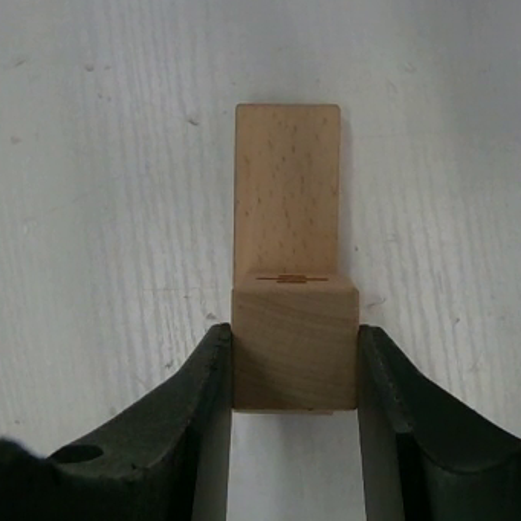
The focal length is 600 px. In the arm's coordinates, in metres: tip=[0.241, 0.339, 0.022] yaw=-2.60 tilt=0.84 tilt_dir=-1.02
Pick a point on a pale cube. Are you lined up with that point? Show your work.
Pale cube: pixel (292, 335)
Going straight down, the gripper lands at: (301, 324)
Gap right in the image: about -0.002 m
Gap up in the image: about -0.001 m
Image right, in the arm's axes = (cos(yaw), sin(yaw)) = (cos(-2.60), sin(-2.60)) = (-0.857, -0.516)
Image up, in the arm's axes = (-sin(yaw), cos(yaw)) = (0.516, -0.857)
Move = gap right * image right + gap up * image up = -0.002 * (-0.857, -0.516) + (-0.001) * (0.516, -0.857) = (0.001, 0.002) m
New position = tip + move = (0.241, 0.339) + (0.001, 0.002) = (0.242, 0.341) m
Distance to move = sqrt(0.001^2 + 0.002^2) = 0.002 m
Lined up (within 0.02 m)? 0.002 < 0.02, so yes
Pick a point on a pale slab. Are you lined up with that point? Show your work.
Pale slab: pixel (288, 182)
Going straight down, the gripper lands at: (301, 324)
Gap right in the image: about -0.004 m
Gap up in the image: about 0.036 m
Image right, in the arm's axes = (cos(yaw), sin(yaw)) = (cos(-2.60), sin(-2.60)) = (-0.857, -0.516)
Image up, in the arm's axes = (-sin(yaw), cos(yaw)) = (0.516, -0.857)
Move = gap right * image right + gap up * image up = -0.004 * (-0.857, -0.516) + 0.036 * (0.516, -0.857) = (0.022, -0.029) m
New position = tip + move = (0.241, 0.339) + (0.022, -0.029) = (0.263, 0.310) m
Distance to move = sqrt(0.022^2 + (-0.029)^2) = 0.036 m
Lined up (within 0.02 m)? 0.036 >= 0.02, so no
